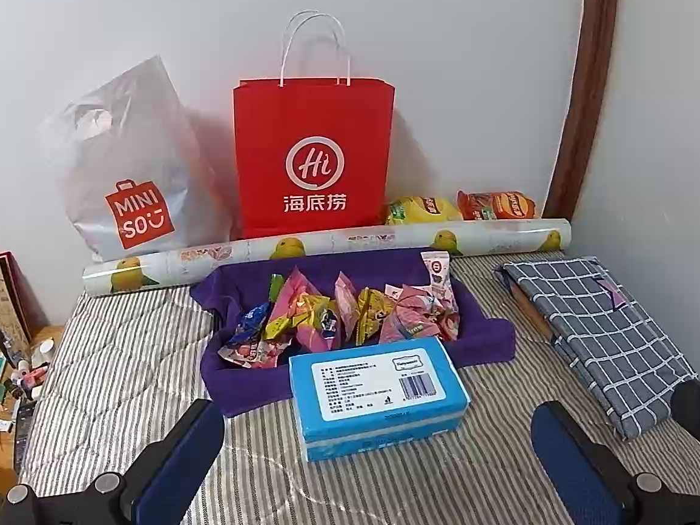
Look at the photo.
What's the minimum gripper opening that fits around the blue box? No need to be exact. -> about 10 cm
Using depth, how far is the folded grey checked cloth at pixel x=596, y=324 from the orange chip bag at pixel x=496, y=205? No need to be exact. -> about 33 cm
Quick check: how far is the yellow chip bag at pixel x=424, y=209 from the blue box at pixel x=378, y=396? No need to be exact. -> about 42 cm
Which object lies further away from the lens, the white plastic bag at pixel x=129, y=172 or the orange chip bag at pixel x=496, y=205? -> the orange chip bag
The white plastic bag at pixel x=129, y=172 from the red paper bag at pixel x=314, y=155, distance? No need to be exact. -> about 26 cm
Determine the distance from the snacks at pixel x=347, y=311 to the purple cloth at pixel x=480, y=340. No need to be exact. -> about 16 cm
